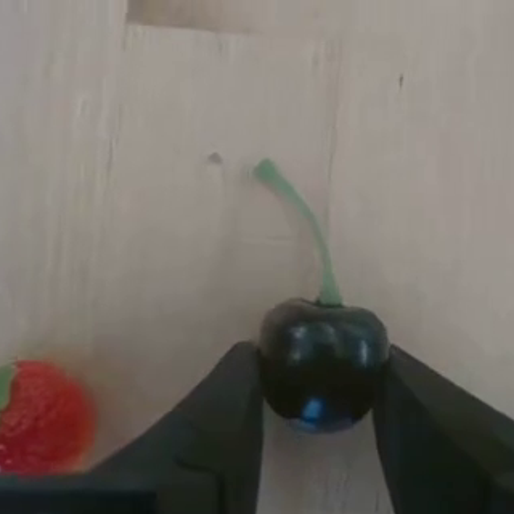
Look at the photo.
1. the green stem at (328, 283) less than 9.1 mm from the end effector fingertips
No.
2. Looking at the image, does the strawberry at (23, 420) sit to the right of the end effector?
No.
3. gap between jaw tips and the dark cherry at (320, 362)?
Roughly 1.7 cm.
